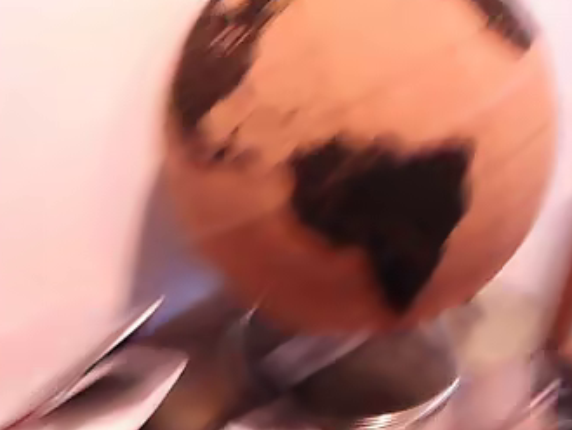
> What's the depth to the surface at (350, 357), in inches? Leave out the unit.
26.0
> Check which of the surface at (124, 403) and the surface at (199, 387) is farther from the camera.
surface at (199, 387)
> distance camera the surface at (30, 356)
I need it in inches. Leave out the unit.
25.6
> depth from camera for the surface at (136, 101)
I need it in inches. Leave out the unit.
24.0
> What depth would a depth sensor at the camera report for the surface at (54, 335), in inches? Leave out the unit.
25.8
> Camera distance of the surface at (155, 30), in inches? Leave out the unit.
23.4
